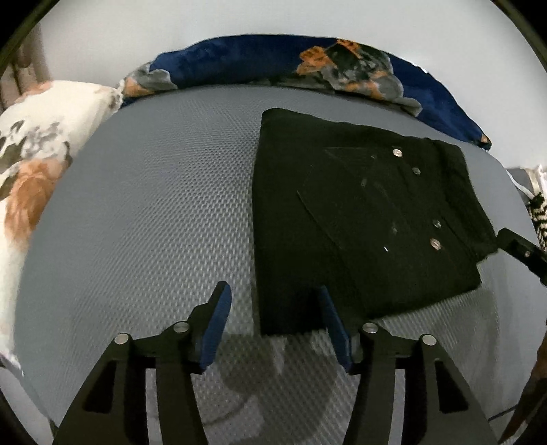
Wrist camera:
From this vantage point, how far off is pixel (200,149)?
about 24.4 centimetres
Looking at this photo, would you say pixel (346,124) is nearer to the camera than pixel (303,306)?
no
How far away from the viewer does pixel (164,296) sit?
about 15.5 centimetres
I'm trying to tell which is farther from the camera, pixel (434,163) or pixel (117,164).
pixel (117,164)
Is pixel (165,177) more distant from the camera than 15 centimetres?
yes
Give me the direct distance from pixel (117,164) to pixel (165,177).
about 10.5 centimetres
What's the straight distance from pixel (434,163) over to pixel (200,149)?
about 28.7 centimetres
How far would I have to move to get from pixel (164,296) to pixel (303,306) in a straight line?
about 11.4 centimetres
